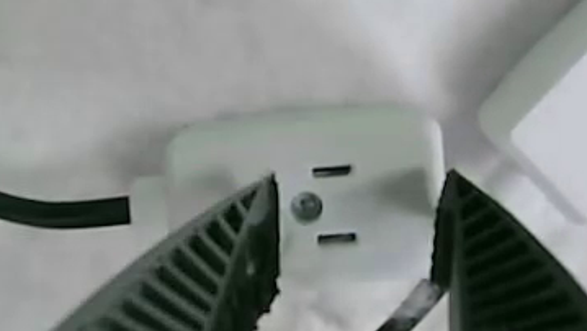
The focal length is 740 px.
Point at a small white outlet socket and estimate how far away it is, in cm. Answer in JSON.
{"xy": [360, 171], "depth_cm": 12.4}
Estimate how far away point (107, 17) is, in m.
0.14
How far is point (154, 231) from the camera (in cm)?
13.1
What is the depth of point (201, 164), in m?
0.12
